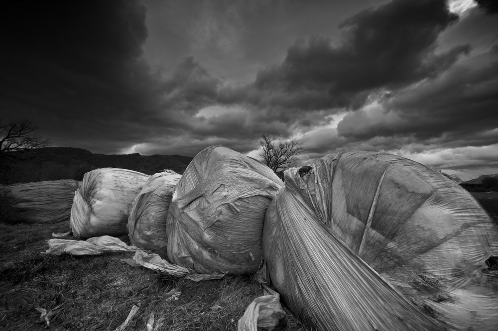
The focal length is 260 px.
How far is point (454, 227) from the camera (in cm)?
151.2
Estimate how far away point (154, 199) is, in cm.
328.9
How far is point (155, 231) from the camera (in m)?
3.25
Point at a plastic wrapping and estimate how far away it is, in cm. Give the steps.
Pixel: (219, 212)
Opposite edges: (200, 273), (239, 153)
Span in the image = sqrt((239 - 200)**2 + (273 - 153)**2) = 126 px
Physical span ~ 122.0 cm
Distance = focal length * physical span / span in the image = 260 * 122.0 / 126 = 251.7 cm
